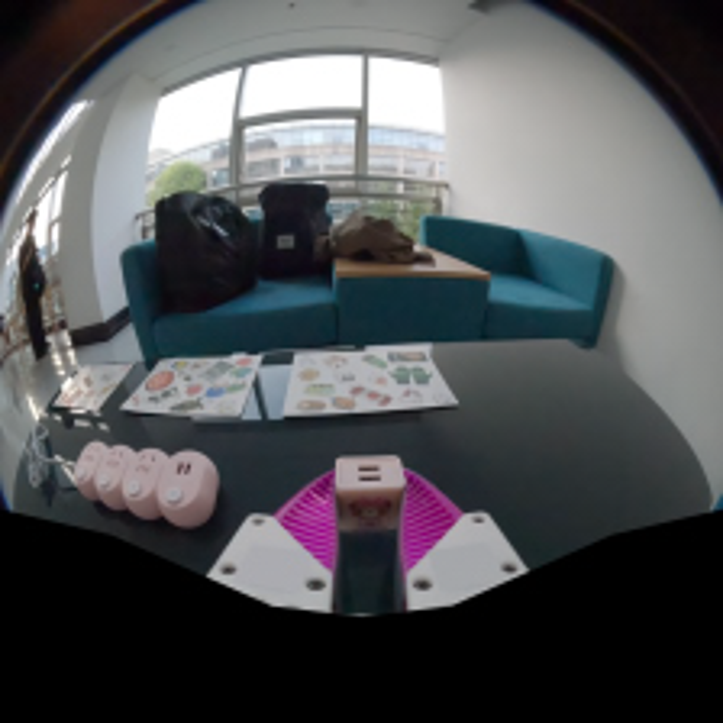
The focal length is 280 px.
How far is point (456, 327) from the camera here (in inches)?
32.40

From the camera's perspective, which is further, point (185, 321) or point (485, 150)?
point (485, 150)

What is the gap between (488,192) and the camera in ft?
5.570

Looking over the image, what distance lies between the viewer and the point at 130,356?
59.34 inches

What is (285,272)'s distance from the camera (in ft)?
3.533

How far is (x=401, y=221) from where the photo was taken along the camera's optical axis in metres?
2.624

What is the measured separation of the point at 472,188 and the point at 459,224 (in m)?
1.039

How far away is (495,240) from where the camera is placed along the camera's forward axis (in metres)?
1.332

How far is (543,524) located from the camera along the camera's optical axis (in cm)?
17.6

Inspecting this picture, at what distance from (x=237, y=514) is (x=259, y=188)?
2.977 meters

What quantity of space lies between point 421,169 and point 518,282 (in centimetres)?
203.7

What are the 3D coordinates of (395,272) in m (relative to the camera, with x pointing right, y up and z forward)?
(0.089, 0.234, 0.725)

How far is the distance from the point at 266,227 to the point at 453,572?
1.232 meters

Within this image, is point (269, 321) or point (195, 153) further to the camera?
point (195, 153)

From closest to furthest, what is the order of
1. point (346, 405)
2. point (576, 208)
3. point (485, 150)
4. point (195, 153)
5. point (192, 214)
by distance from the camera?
point (346, 405)
point (192, 214)
point (576, 208)
point (485, 150)
point (195, 153)

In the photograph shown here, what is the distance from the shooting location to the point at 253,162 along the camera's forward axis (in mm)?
2225

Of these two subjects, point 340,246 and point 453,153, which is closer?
point 340,246

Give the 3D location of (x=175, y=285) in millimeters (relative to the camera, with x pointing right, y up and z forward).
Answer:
(-570, 230, 704)

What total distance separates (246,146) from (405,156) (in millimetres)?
1669

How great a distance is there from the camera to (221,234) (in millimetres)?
760

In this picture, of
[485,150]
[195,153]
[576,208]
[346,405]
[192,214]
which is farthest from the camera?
[195,153]

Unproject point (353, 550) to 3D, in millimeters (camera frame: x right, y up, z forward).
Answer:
(-7, -143, 177)

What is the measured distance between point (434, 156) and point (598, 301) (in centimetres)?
240.8
